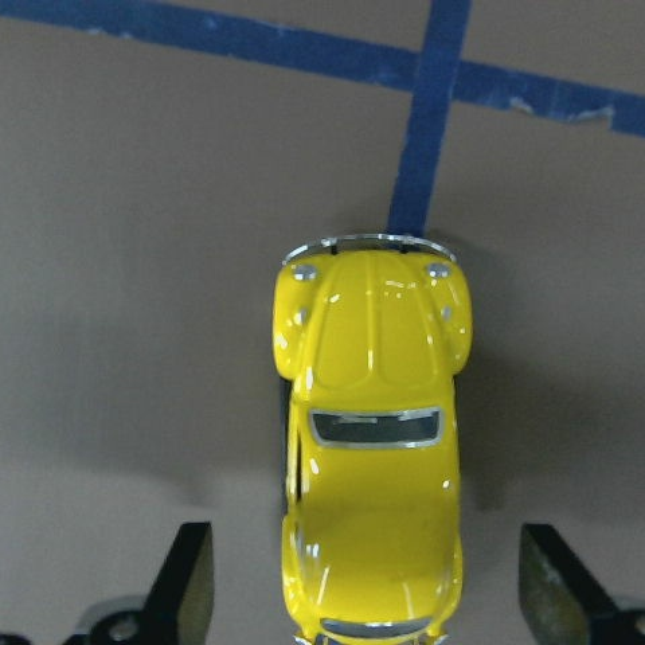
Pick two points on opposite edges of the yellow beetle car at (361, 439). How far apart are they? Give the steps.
Physical span ≈ 3.8 cm
Edge pixels: (286, 439), (456, 439)
Span in the image = 456 - 286 = 170 px
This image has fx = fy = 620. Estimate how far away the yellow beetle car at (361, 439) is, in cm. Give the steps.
Depth = focal length × physical span / span in the image = 620 × 3.8 / 170 = 13.9 cm
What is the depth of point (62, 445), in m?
0.168
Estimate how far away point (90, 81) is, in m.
0.152
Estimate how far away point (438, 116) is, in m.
0.155
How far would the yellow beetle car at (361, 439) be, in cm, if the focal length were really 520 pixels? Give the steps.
Depth = focal length × physical span / span in the image = 520 × 3.8 / 170 = 11.6 cm
